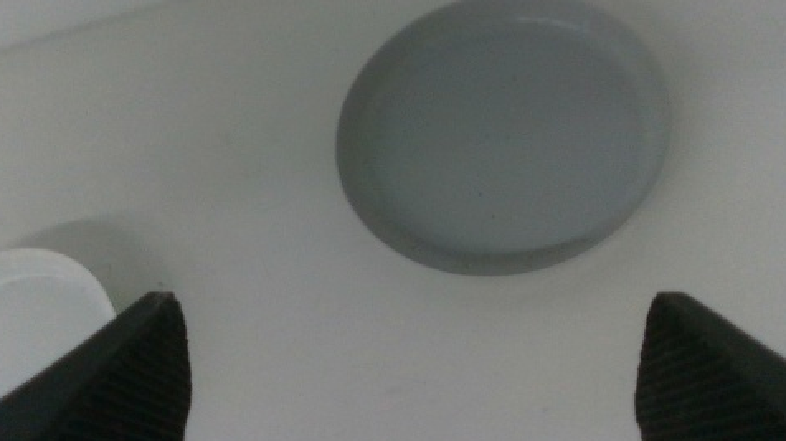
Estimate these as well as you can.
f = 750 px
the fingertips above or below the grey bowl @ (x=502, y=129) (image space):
below
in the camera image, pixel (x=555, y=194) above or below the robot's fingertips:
above
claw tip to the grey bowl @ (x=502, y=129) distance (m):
0.323
